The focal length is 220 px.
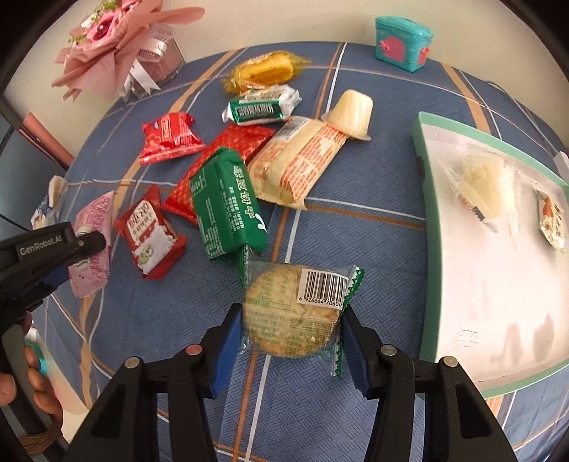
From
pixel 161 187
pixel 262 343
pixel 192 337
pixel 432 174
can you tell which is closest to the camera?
pixel 262 343

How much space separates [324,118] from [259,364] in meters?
0.204

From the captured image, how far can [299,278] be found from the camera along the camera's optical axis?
0.110 m

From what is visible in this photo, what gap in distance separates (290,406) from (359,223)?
14.0 cm

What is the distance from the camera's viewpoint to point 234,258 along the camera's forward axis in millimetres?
160

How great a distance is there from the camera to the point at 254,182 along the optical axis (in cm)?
15.2

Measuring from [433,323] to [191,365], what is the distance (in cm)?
12.9

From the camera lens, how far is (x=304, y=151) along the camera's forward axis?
149 millimetres

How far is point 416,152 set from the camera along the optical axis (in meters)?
0.161

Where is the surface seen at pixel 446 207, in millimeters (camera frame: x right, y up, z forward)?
(130, 35, 142)

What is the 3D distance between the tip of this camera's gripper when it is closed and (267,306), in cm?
2.7

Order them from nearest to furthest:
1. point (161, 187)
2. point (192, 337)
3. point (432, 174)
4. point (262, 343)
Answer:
point (262, 343) < point (432, 174) < point (192, 337) < point (161, 187)

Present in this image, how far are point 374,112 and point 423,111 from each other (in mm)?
66

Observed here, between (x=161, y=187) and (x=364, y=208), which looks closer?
(x=364, y=208)

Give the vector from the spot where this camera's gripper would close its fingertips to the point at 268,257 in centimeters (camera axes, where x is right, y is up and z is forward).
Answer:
(-1.5, 3.1, 2.8)

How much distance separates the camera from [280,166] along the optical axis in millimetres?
143

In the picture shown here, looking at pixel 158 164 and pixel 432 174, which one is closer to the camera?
pixel 432 174

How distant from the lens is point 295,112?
20.0 centimetres

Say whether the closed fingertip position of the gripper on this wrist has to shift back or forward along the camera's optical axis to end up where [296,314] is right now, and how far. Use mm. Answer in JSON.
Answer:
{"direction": "back", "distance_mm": 26}

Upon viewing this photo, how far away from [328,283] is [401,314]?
6.7 cm

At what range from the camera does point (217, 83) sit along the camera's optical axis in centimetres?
25.7

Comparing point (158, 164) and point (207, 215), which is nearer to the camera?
point (207, 215)

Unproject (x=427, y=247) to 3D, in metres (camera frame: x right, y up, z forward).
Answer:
(0.104, 0.002, 0.140)

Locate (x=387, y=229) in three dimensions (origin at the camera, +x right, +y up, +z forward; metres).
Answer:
(0.073, 0.015, 0.149)

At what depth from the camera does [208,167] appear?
138 millimetres

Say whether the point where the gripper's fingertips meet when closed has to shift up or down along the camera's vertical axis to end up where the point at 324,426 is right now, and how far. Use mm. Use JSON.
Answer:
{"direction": "down", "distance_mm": 84}

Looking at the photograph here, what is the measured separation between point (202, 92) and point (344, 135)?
25.2 centimetres
